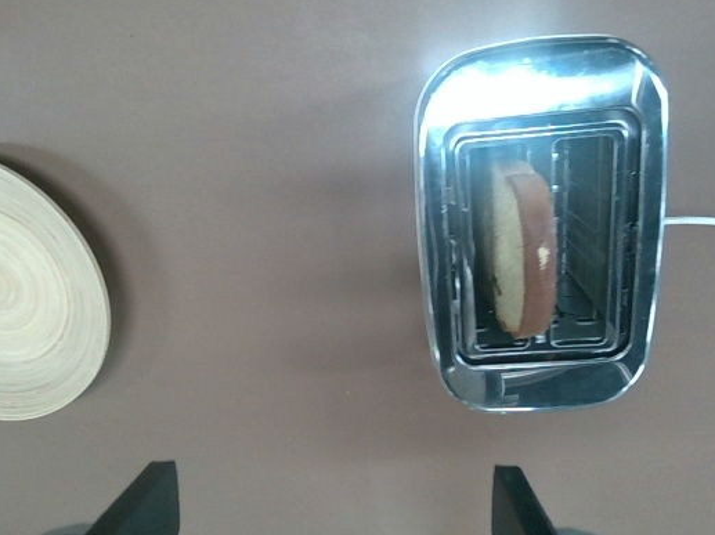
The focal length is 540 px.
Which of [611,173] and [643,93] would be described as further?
[611,173]

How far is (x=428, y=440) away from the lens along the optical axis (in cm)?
60.8

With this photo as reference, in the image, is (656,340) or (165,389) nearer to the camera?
(656,340)

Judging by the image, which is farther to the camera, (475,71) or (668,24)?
(668,24)

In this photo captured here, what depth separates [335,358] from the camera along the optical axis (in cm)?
59.0

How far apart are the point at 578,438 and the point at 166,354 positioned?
476mm

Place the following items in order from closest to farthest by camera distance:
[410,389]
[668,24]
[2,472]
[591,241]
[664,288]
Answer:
[591,241] < [668,24] < [664,288] < [410,389] < [2,472]

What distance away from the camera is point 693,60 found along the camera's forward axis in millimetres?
459

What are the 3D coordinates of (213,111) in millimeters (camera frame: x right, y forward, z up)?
(-138, 524, 150)

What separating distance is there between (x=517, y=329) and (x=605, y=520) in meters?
0.439

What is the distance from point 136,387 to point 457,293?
44.3 centimetres

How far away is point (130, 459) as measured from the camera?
66.5 centimetres

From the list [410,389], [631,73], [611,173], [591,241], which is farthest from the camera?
[410,389]

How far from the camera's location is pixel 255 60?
0.505 metres

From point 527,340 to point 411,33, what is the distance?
29.2 cm

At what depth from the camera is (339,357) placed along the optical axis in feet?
1.931

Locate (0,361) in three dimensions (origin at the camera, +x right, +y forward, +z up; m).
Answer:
(-0.411, 0.623, -0.109)

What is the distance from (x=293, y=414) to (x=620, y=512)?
1.317ft

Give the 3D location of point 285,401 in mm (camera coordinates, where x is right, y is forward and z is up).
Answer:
(-82, 614, -154)

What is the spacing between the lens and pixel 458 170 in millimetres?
338

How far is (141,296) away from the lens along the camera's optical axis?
595 millimetres

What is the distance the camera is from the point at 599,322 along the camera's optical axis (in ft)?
1.230

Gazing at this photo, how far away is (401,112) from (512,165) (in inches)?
8.02
